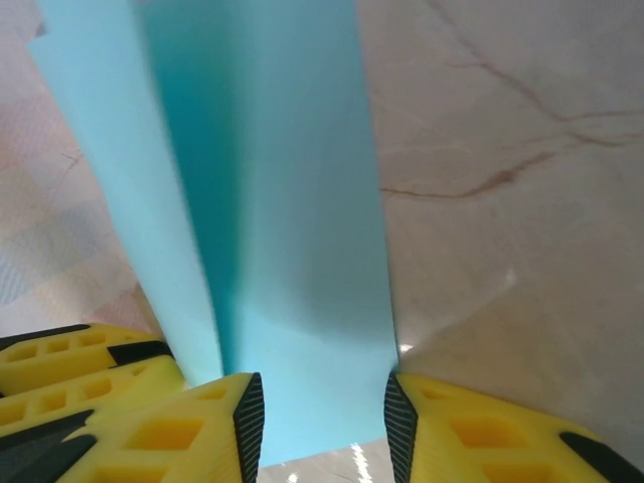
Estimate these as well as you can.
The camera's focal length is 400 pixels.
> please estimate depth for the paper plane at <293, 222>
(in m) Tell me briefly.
The paper plane at <293, 222> has a depth from the camera of 0.083 m.
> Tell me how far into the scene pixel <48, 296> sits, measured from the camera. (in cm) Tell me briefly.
Along the camera's viewing axis, pixel <48, 296> is 24.4 cm out.
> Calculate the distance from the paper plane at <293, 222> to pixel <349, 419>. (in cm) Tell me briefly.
Taking depth into account, the paper plane at <293, 222> and pixel <349, 419> are 6.3 cm apart.
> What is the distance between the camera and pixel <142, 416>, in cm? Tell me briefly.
Pixel <142, 416> appears at a camera distance of 6.8 cm.
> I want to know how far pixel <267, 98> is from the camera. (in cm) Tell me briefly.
The depth of pixel <267, 98> is 7.0 cm.
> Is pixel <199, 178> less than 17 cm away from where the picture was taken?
yes
